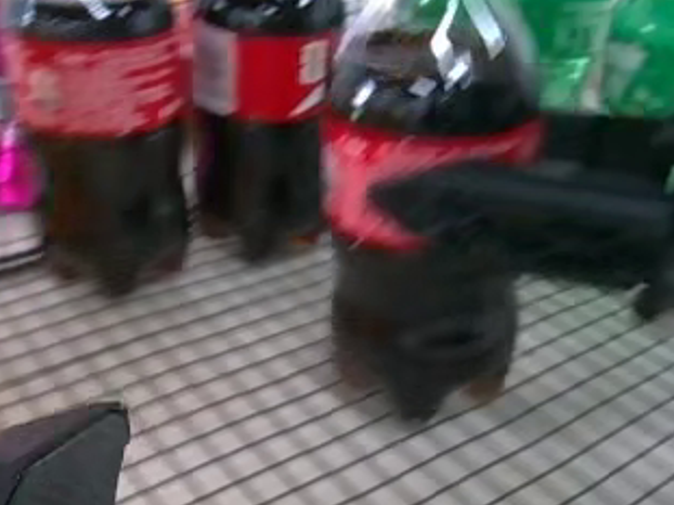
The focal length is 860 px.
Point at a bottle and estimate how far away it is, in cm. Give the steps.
Pixel: (434, 81)
Edge pixels: (326, 140), (538, 140)
Size in pixels = 538 - 326 = 212 px
Physical size: about 6.0 cm
Distance from the camera = focal length * physical size / size in pixels = 860 * 6.0 / 212 = 24.3 cm
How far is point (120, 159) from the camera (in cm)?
30.0
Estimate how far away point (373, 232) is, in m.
0.245
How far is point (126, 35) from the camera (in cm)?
28.3
